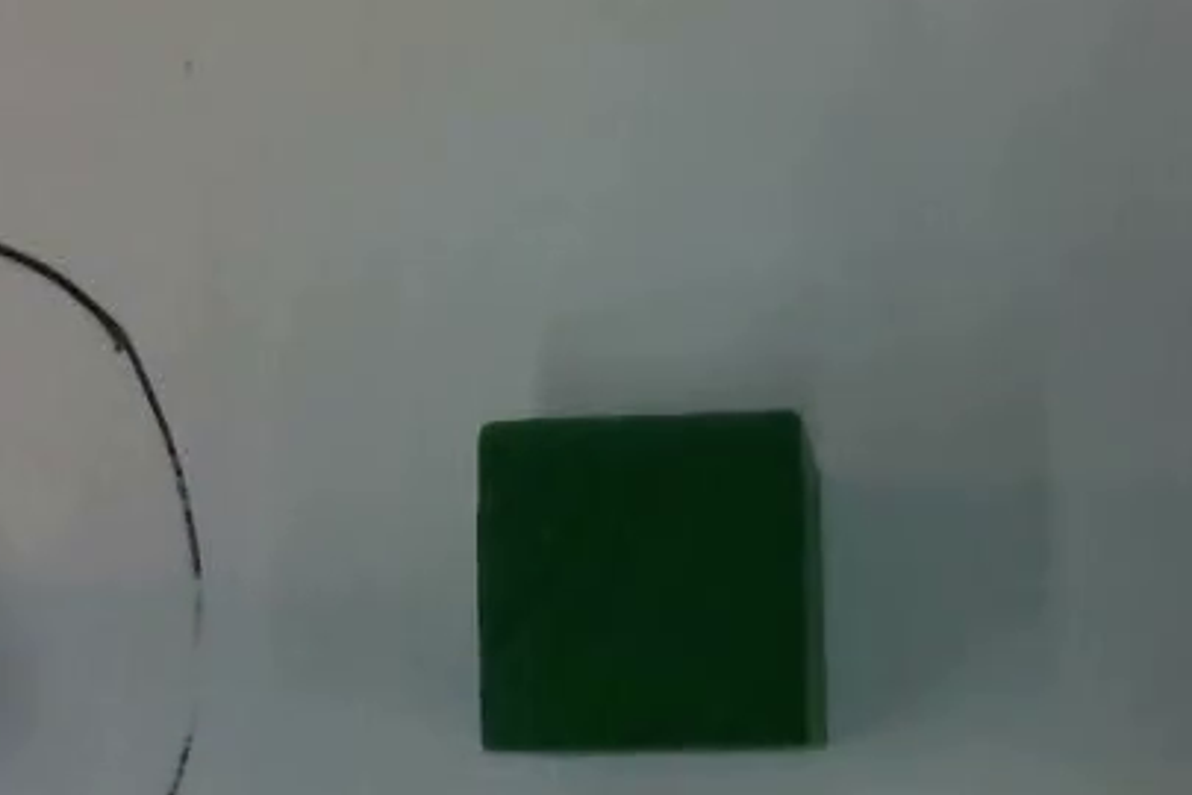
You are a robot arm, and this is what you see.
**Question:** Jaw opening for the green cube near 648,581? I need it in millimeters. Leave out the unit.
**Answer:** 50

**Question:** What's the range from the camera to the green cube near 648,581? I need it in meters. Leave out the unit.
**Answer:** 0.258

